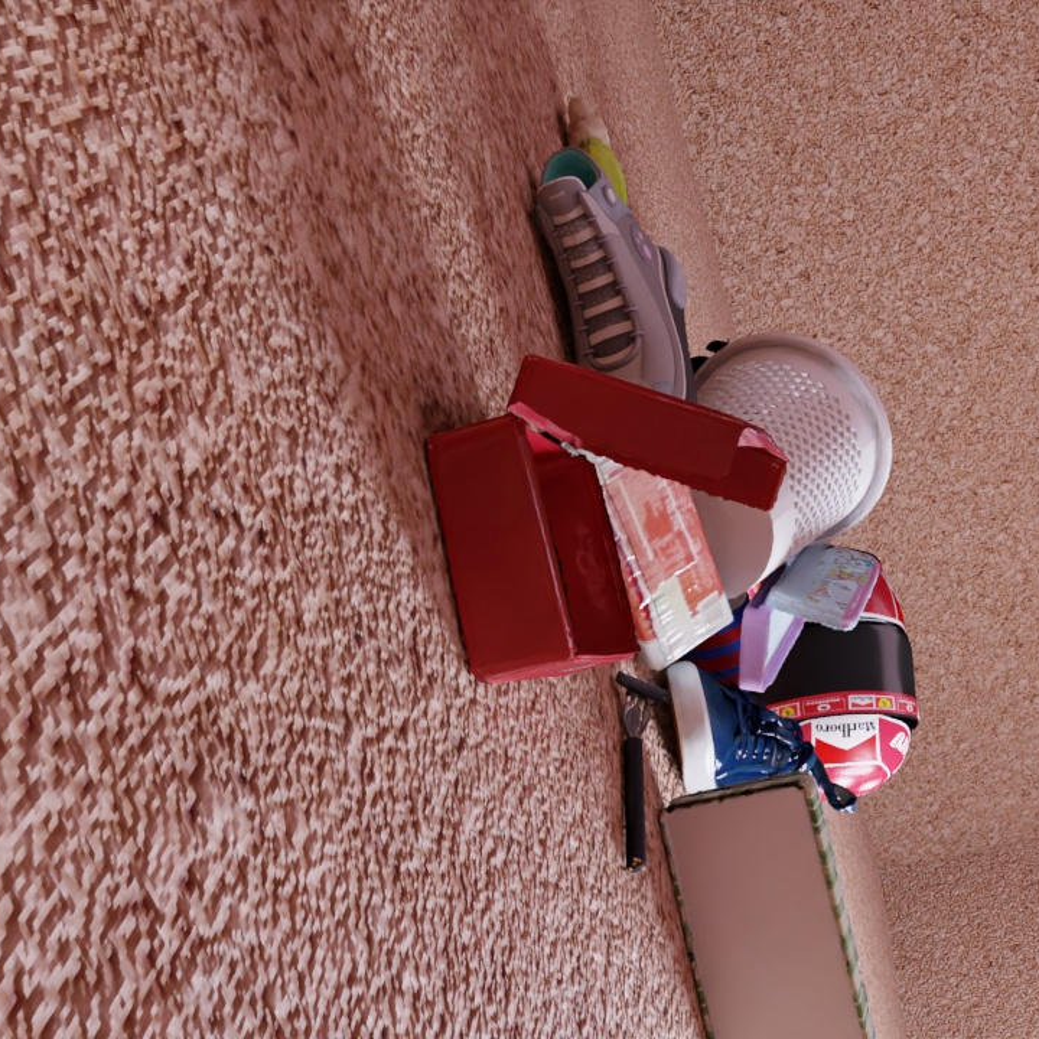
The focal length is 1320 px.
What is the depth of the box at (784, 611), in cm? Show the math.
Edges: (738, 681), (879, 561)
True size ≈ 15.9 cm
Size in pixels = √((879 - 738)² + (681 - 561)²) = 185 px
Depth = focal length · true size / size in pixels = 1320 · 15.9 / 185 = 113.4 cm
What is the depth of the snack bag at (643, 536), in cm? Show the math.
Edges: (569, 440), (654, 669)
True size ≈ 17.2 cm
Size in pixels = √((654 - 569)² + (669 - 440)²) = 244 px
Depth = focal length · true size / size in pixels = 1320 · 17.2 / 244 = 93.0 cm
